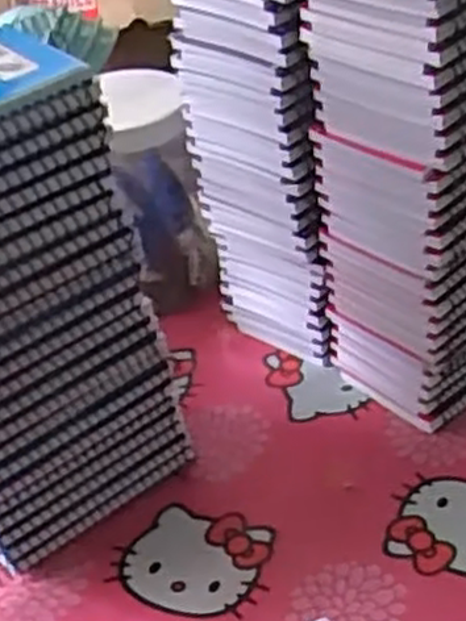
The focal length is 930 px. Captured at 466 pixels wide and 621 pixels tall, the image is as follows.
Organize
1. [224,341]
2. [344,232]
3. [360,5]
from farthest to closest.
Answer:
[224,341]
[344,232]
[360,5]

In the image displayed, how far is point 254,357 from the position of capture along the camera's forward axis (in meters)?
0.668

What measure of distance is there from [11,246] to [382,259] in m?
0.212

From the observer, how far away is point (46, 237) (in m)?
0.464

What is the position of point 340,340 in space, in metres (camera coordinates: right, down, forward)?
(0.072, 0.020, 0.621)

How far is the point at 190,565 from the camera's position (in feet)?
1.743

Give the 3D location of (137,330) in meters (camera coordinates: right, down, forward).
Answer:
(-0.053, 0.012, 0.523)

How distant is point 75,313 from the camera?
1.618ft

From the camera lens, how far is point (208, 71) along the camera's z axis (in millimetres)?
569

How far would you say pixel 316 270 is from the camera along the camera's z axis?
0.602 metres

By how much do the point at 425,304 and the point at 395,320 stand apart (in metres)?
0.030

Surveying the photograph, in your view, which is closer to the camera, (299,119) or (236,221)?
(299,119)

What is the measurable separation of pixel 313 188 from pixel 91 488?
0.221 meters

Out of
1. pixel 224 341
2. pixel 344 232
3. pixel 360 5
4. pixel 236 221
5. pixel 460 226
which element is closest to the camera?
pixel 360 5

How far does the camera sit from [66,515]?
542 mm

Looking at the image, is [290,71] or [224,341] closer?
[290,71]

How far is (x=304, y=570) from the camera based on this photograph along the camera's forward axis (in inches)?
20.27

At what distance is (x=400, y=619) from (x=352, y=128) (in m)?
0.264

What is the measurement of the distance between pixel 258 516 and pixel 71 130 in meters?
0.251

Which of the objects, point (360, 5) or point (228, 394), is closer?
point (360, 5)

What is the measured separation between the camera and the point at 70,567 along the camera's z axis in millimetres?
537

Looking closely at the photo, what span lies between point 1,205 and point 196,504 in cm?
22.4

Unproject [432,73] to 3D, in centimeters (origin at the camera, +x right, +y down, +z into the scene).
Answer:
(9.6, -11.3, 45.1)
